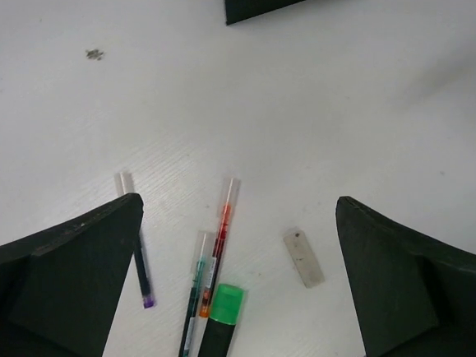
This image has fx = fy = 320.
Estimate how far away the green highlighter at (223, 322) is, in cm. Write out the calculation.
Physical span ≈ 2.6 cm
Opposite edges: (208, 319), (235, 326)
Span in pixels = √((235 - 208)² + (326 - 319)²) = 28 px
Depth = focal length · physical span / span in pixels = 320 · 2.6 / 28 = 29.7 cm
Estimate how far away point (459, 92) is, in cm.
36.9
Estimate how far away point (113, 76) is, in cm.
37.2
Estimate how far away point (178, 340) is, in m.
0.312
